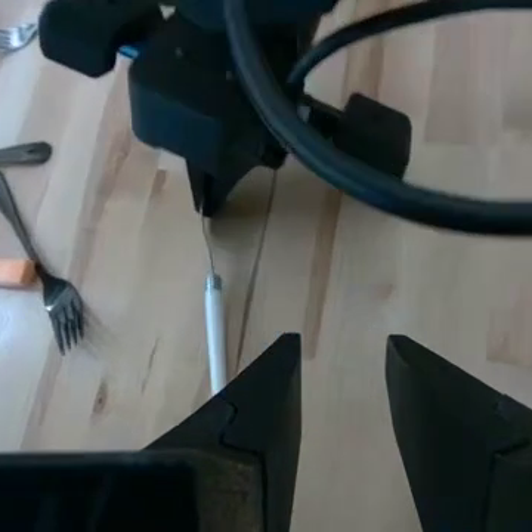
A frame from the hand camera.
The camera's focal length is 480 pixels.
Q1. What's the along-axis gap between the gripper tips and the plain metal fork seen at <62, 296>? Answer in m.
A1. 0.190 m.

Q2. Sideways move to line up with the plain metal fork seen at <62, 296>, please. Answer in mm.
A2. 167 mm to the left.

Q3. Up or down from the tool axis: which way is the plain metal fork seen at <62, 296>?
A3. Down.

